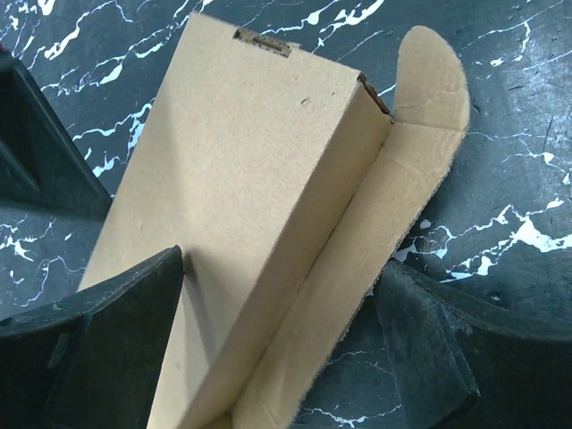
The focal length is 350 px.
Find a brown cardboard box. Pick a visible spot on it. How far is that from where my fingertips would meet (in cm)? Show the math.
Where the fingertips would meet: pixel (275, 261), depth ≈ 14.9 cm
Brown cardboard box: pixel (273, 167), depth ≈ 12.6 cm
Forward = object depth − fingertip depth = 12.6 − 14.9 = -2.3 cm
Right of the fingertips ≈ 0.0 cm
Down from the fingertips ≈ -3.7 cm
Straight-line distance = √(forward² + right² + down²) = √((-2.3)² + 0.0² + (-3.7)²) = 4.4 cm
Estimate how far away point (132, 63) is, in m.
0.255
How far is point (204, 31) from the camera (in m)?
0.146
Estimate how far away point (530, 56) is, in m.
0.139
